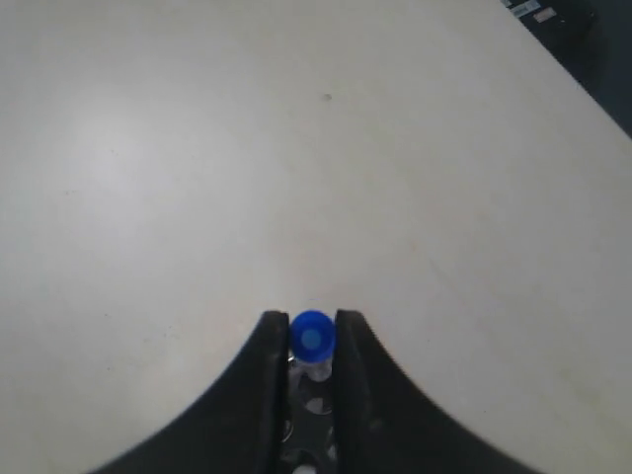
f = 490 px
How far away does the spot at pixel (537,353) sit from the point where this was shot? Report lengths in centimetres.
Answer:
31.4
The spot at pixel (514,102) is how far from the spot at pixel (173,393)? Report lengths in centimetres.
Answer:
33.2
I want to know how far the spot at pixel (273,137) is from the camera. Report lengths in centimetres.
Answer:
37.0
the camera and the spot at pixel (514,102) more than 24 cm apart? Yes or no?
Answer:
yes
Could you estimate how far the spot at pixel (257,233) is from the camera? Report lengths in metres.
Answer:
0.336
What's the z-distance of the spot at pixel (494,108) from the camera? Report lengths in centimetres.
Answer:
39.2
